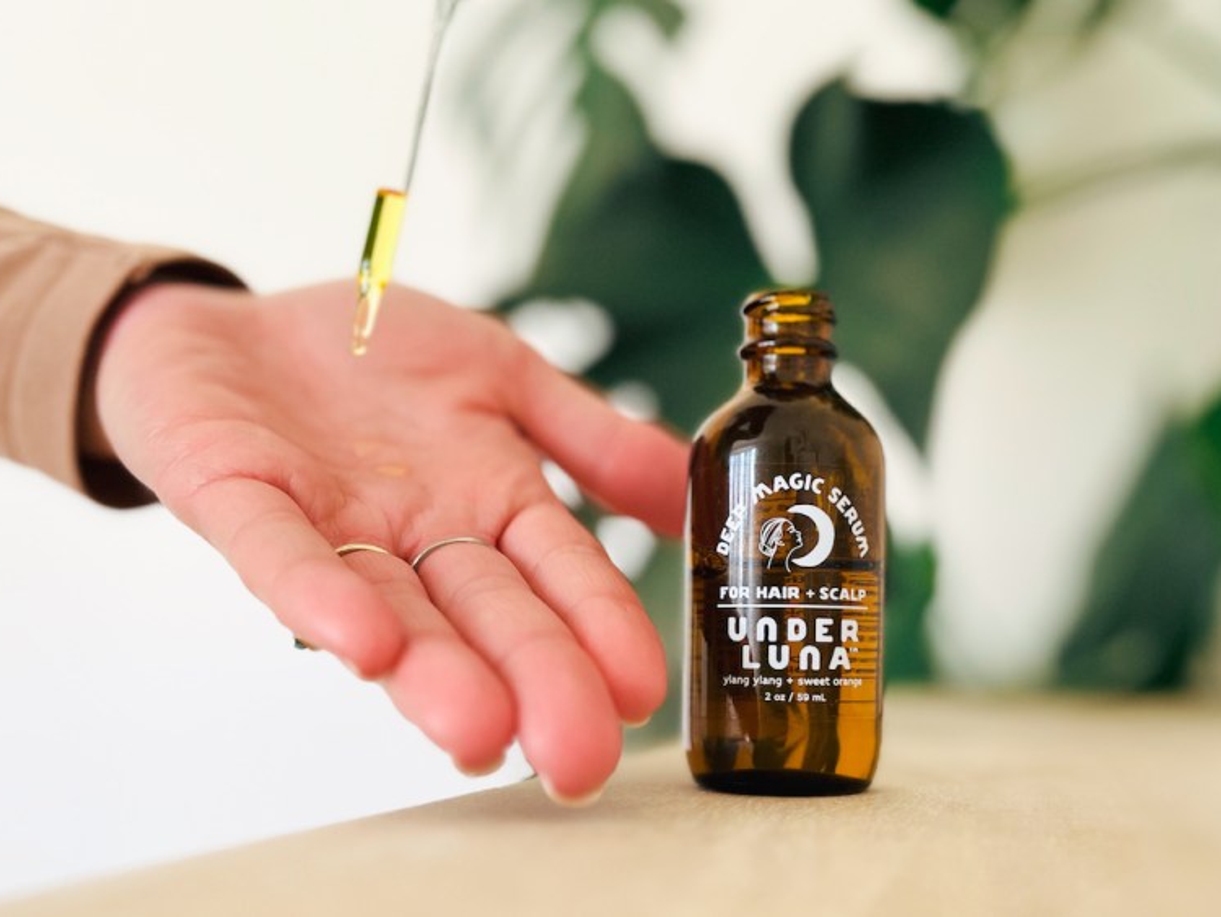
What depth would a depth sensor at the camera report for the point at (x=443, y=424)?

443 millimetres

What's the distance to the amber glass bottle at (x=783, y=569) from the camera position?

376 millimetres

Is the point at (x=199, y=632) at less than 900 millimetres from the camera? Answer yes or no.

Yes

Along the viewing direction, how far away is the point at (x=375, y=403)?

450 millimetres

how far the point at (x=568, y=676) from the amber glass bottle at (x=783, y=569)

51 millimetres

does the point at (x=568, y=676) exceed 100 millimetres in distance from the camera
Answer yes or no.

Yes

